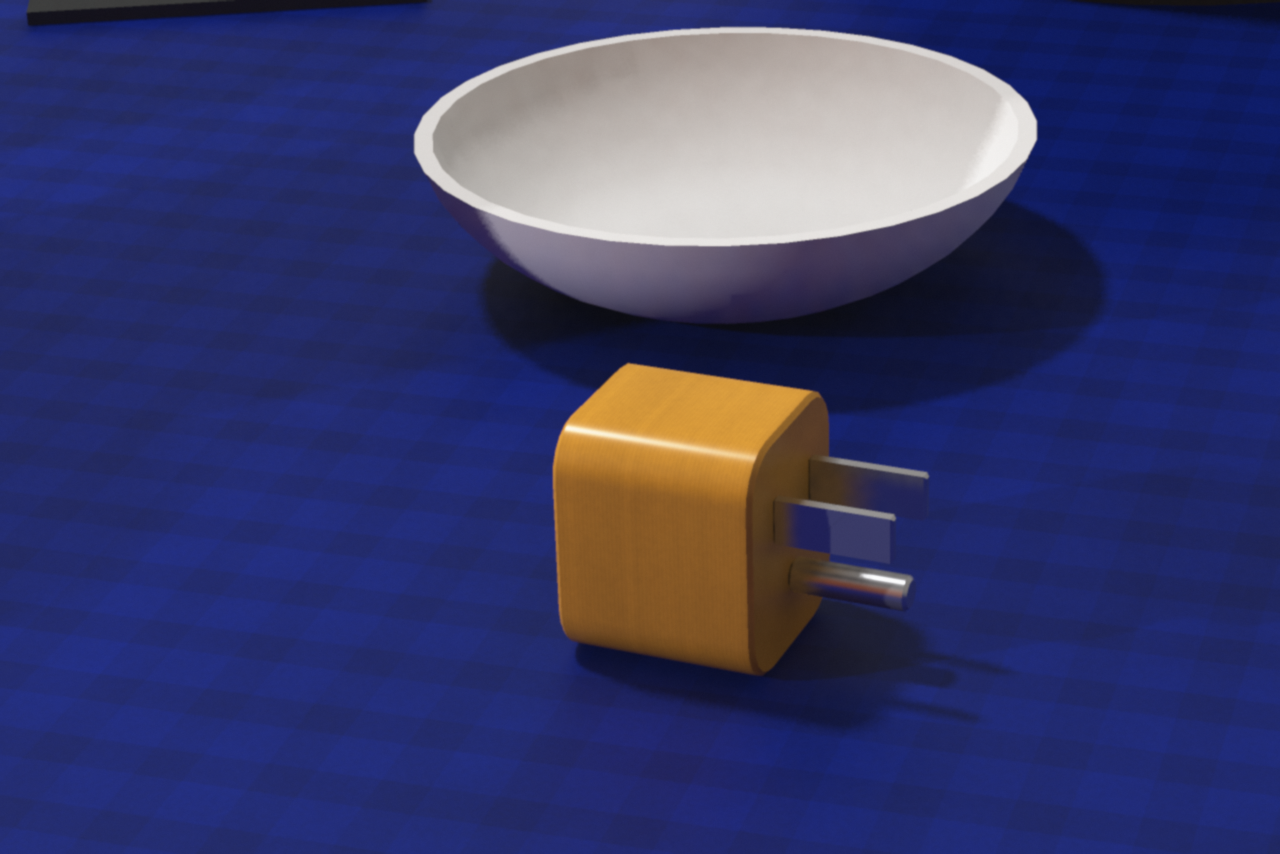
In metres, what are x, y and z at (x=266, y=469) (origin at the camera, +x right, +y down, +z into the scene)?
(-0.055, 0.006, 0.493)

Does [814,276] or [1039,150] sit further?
[1039,150]

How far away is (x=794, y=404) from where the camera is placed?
0.430 meters

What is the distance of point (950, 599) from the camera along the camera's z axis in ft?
1.478

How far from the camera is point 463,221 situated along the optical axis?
527 mm

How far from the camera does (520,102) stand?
57.6 cm

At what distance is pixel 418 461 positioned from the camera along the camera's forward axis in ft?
1.621

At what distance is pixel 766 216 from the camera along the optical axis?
567 millimetres

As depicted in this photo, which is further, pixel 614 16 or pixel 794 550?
pixel 614 16

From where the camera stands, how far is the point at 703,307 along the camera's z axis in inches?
20.30

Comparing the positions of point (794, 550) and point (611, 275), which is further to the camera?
point (611, 275)

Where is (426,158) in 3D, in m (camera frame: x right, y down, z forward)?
(-0.034, -0.043, 0.538)

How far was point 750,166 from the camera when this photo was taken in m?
0.583

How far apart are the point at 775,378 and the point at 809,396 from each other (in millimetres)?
84

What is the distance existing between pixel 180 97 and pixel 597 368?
156mm

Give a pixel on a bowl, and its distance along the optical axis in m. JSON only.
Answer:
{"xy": [726, 167], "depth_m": 0.584}

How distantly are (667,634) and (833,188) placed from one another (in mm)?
163

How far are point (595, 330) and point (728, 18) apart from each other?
0.515 ft
